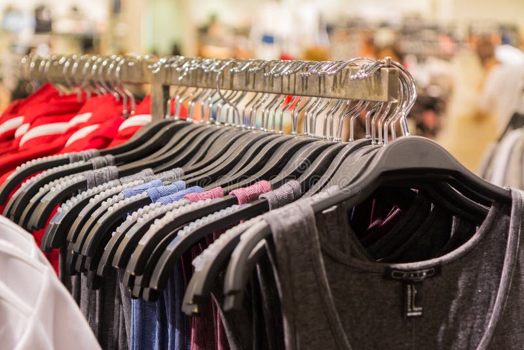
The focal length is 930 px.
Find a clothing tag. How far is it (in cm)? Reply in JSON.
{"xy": [412, 287], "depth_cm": 85.8}
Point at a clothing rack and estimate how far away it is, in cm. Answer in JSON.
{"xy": [223, 76], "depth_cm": 114.5}
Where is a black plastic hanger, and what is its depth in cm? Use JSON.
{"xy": [232, 217], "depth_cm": 87.0}
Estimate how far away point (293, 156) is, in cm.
98.9
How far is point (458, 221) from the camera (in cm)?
95.4
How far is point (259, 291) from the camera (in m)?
0.865
